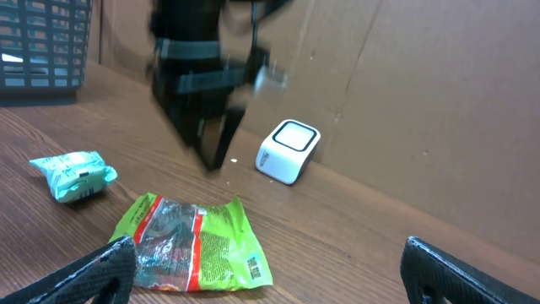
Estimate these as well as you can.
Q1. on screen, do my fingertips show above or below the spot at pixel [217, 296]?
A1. In the picture, the fingertips are above the spot at pixel [217, 296].

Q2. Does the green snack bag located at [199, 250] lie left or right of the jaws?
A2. I'm going with left.

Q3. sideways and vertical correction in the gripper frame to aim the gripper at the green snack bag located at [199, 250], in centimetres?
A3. Move the gripper 7.3 centimetres left and 14.5 centimetres down.

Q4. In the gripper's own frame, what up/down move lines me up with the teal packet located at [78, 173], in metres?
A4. The gripper's vertical error to the teal packet located at [78, 173], expressed in its own frame, is 0.088 metres down.

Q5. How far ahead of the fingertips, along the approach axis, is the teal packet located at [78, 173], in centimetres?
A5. About 21.1 centimetres, forward only.

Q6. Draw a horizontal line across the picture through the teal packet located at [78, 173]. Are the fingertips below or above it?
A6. The fingertips appear below the teal packet located at [78, 173] in the picture.

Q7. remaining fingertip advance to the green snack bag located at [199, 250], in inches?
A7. About 5.8 inches, forward only.

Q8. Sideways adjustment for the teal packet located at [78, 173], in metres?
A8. Around 0.228 metres left.

